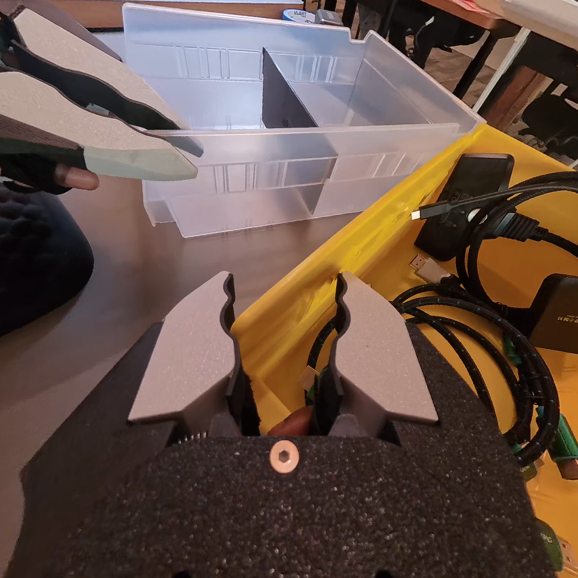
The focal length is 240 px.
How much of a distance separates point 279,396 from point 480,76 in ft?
14.670

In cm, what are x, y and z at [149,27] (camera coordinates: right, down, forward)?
(-13.7, -25.6, 23.7)

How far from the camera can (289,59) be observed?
0.970ft

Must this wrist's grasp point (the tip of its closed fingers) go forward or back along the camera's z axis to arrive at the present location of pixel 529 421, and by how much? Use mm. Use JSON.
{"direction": "forward", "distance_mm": 29}

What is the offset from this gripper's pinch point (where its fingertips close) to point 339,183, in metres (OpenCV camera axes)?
(0.049, -0.090, 0.081)

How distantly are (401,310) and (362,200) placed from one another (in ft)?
0.427

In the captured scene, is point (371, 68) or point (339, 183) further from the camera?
point (371, 68)

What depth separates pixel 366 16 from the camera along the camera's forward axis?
1.750m

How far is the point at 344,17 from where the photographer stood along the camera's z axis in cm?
176.2

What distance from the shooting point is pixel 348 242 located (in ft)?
0.416

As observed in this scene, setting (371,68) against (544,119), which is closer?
(371,68)

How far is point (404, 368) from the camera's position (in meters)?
0.074

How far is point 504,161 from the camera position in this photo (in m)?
0.196

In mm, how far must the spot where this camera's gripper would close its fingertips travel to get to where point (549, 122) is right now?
1951

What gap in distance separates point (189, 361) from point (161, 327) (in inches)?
0.82

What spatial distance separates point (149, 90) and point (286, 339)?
167mm

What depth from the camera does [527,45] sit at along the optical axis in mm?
1036

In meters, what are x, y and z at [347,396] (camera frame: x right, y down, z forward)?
(0.017, 0.031, 0.069)

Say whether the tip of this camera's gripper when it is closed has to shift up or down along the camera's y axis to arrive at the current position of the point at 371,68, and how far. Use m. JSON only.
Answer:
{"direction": "up", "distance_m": 0.278}

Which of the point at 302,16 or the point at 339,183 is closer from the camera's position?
the point at 339,183

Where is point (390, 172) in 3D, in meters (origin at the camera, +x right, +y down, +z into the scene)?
(0.098, -0.113, 0.233)

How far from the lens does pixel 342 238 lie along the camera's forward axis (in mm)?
120

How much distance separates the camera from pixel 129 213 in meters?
0.232

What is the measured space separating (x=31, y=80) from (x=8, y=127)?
2.8 centimetres

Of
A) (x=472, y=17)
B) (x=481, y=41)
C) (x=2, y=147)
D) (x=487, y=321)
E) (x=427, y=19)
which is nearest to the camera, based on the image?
(x=2, y=147)

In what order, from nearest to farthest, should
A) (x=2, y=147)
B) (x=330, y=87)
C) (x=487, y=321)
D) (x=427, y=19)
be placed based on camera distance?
(x=2, y=147) → (x=487, y=321) → (x=330, y=87) → (x=427, y=19)

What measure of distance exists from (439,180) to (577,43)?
0.701ft
